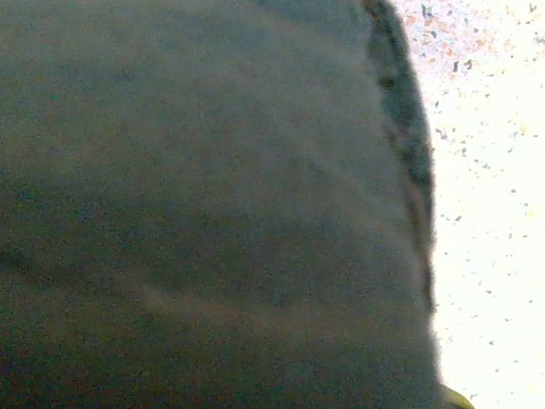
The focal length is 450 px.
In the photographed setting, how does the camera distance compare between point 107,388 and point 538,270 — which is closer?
point 107,388

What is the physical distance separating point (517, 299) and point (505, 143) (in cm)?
7.2

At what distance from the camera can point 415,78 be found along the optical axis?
178 mm

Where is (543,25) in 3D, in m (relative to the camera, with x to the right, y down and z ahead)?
(0.119, -0.079, 0.189)

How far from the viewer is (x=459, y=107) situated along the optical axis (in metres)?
0.184

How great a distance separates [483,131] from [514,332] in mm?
94

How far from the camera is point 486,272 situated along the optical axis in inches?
7.74

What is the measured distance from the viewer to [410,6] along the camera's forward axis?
17.4 cm

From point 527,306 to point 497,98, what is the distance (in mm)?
97

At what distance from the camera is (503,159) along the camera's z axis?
0.192m

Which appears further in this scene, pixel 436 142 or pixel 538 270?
pixel 538 270

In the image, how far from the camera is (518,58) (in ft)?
0.617

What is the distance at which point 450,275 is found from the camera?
192 mm

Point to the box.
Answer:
[163, 139]

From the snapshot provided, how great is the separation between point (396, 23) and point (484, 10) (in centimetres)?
4.2

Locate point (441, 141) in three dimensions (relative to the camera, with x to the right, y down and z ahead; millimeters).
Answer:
(71, -27, 184)

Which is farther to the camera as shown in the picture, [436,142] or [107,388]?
[436,142]

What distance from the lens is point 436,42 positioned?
178 millimetres
